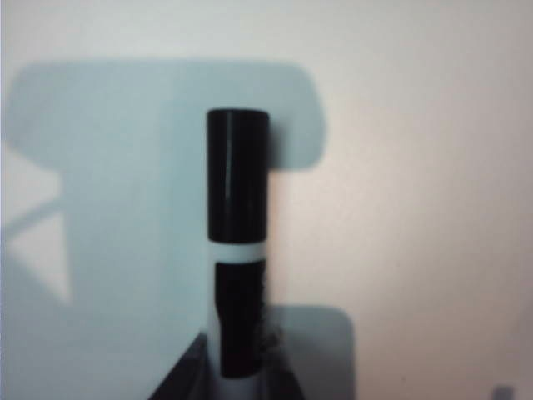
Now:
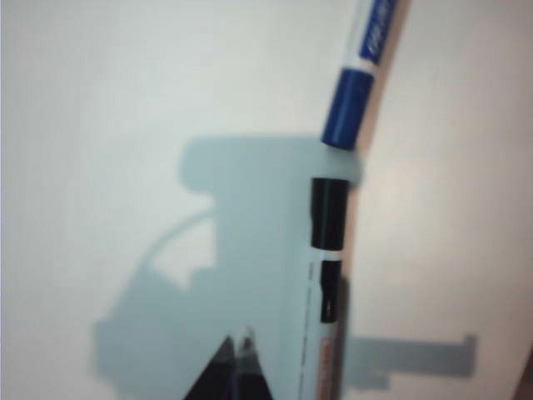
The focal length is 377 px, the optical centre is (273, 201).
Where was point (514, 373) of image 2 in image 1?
out of view
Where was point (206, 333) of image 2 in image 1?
out of view
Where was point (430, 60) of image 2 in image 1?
out of view
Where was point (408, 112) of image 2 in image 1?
out of view
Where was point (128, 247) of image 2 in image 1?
out of view
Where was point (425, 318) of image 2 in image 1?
out of view
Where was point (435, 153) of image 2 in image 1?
out of view
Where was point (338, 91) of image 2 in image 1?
out of view
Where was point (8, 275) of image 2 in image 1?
out of view
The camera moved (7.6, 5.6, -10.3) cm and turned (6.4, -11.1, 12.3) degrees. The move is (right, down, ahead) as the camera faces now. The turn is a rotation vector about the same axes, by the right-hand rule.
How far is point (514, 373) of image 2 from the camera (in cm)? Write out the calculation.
Match in image 1: out of view, so can't triangulate
Depth: about 16.9 cm
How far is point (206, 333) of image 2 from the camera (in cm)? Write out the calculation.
Match in image 1: out of view, so can't triangulate
Depth: about 19.5 cm
